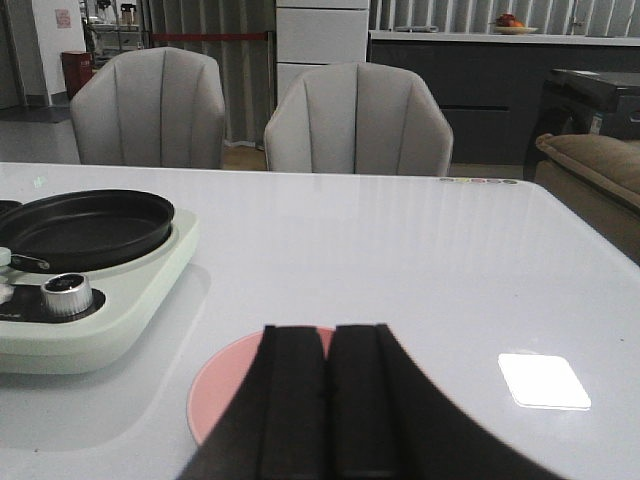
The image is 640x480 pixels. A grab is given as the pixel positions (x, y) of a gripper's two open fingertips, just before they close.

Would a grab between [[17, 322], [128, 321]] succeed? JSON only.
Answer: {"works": false, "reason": "misses"}

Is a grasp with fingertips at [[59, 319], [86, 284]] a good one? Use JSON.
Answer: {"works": true}

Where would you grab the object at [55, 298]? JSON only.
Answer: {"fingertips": [[26, 310], [107, 292]]}

